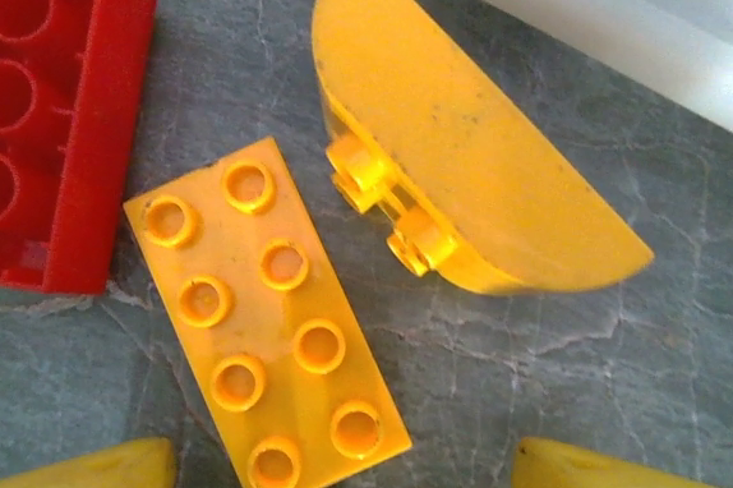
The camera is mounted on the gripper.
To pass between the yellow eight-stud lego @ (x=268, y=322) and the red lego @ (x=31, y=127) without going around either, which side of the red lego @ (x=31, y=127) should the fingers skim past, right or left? right
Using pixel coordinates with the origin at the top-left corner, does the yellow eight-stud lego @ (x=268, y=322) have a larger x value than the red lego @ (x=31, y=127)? yes
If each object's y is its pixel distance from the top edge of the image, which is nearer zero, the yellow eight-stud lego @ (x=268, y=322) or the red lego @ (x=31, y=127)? the red lego
